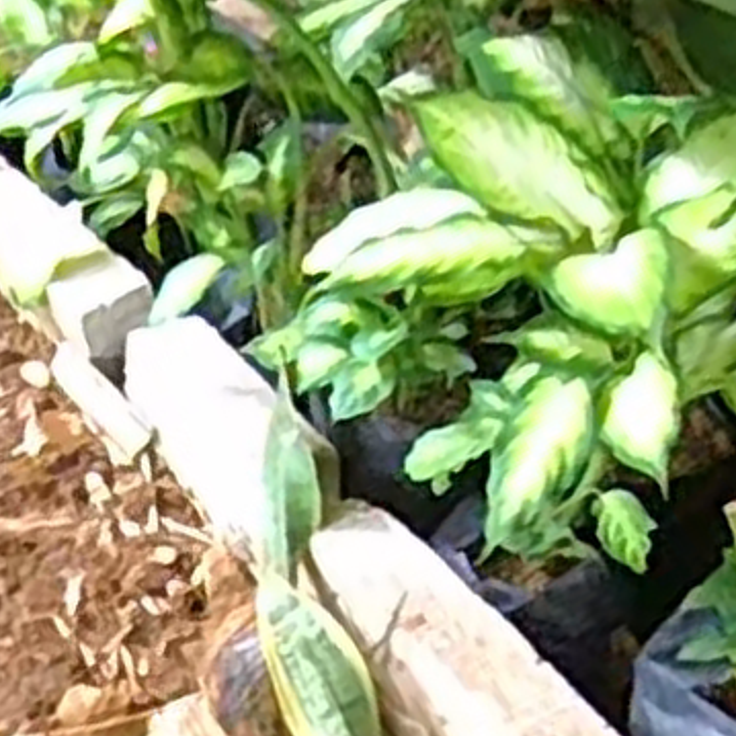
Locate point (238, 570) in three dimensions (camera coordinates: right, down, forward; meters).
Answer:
(-0.108, 0.169, 1.155)

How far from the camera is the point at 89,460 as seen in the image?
128.2 cm

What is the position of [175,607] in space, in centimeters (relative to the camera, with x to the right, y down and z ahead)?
(-16.0, 19.9, 114.5)

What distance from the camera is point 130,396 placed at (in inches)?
51.25

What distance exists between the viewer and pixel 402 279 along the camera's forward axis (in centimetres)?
87.3

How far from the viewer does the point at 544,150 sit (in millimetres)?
940

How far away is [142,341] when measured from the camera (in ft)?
4.239

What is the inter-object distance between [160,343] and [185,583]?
0.762 ft

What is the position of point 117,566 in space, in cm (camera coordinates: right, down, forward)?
(-21.4, 17.0, 118.0)

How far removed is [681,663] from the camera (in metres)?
0.980

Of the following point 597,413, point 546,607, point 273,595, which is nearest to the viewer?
point 597,413

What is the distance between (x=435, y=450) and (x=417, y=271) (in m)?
0.216

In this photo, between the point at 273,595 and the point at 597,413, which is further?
the point at 273,595

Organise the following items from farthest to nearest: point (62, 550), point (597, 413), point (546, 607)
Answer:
point (62, 550), point (546, 607), point (597, 413)

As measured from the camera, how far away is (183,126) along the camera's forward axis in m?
1.330

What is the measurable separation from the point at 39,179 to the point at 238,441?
0.439m

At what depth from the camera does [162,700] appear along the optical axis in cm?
108.0

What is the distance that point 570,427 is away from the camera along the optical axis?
2.881 feet

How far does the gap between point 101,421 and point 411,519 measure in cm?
33.9

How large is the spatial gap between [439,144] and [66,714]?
51.5 cm

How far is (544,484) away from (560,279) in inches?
4.95

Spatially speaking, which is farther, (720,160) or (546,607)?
(546,607)
